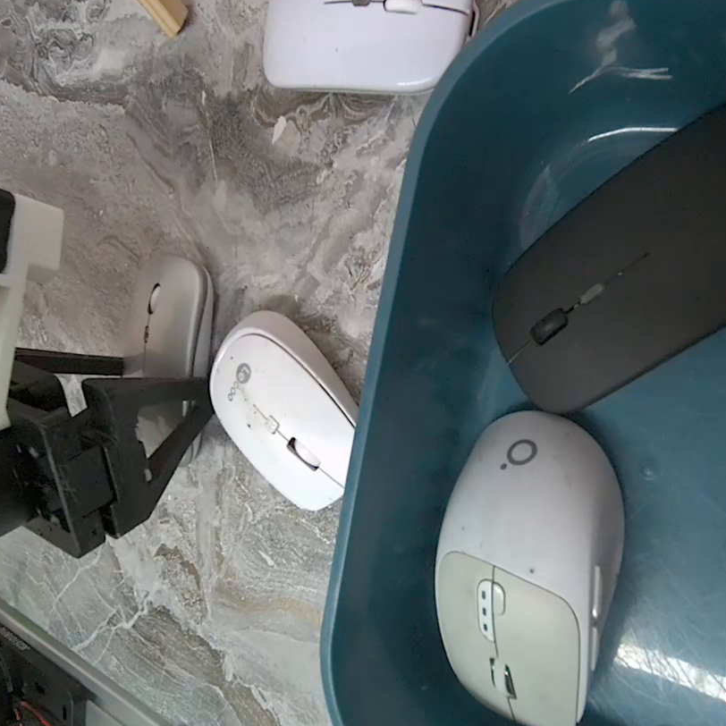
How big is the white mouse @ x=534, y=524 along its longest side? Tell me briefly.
close to 10.5 centimetres
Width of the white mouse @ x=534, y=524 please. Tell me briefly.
Around 6.3 centimetres, I'd say.
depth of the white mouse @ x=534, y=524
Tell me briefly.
Roughly 20.4 centimetres.
